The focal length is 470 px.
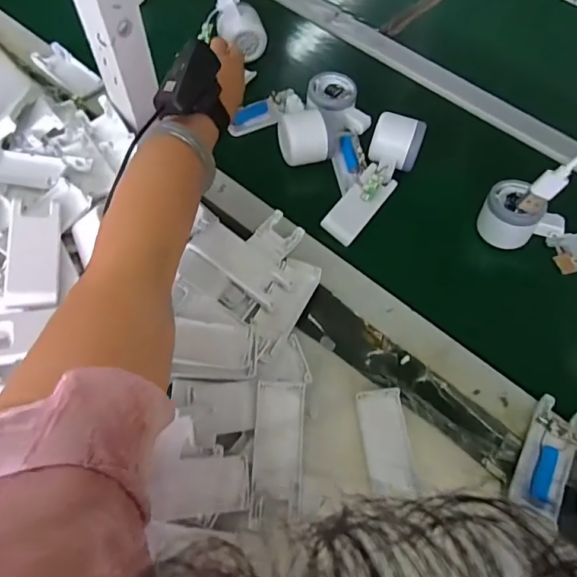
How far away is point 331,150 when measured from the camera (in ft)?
1.797

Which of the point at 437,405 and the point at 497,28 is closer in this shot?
the point at 437,405

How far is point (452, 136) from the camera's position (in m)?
1.075

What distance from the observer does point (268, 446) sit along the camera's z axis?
379 millimetres

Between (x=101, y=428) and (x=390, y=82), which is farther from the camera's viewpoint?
(x=390, y=82)

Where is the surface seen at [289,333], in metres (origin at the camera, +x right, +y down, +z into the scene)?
(0.001, 0.041, 0.431)

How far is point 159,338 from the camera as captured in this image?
1.003ft

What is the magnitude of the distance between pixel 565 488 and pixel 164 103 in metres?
0.463

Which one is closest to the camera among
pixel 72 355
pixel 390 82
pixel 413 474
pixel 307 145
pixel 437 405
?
pixel 72 355

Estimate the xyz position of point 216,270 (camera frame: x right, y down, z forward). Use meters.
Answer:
(-0.067, -0.017, 0.444)

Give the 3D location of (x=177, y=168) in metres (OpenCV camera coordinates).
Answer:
(-0.086, -0.093, 0.362)

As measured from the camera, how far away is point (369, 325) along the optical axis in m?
0.462

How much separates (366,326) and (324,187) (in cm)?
17.9

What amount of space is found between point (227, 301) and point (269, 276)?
0.047m

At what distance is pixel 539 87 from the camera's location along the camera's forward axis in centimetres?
80.7

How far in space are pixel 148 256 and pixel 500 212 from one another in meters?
0.361

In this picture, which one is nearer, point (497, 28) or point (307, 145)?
point (307, 145)

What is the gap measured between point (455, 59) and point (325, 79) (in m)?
0.478

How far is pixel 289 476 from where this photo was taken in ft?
1.216

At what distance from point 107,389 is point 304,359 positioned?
216mm

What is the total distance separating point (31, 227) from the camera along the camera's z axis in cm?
40.8

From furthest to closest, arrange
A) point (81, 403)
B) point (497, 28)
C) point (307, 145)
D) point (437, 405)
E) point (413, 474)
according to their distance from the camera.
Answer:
point (497, 28) → point (307, 145) → point (437, 405) → point (413, 474) → point (81, 403)

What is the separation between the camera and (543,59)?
2.581 ft
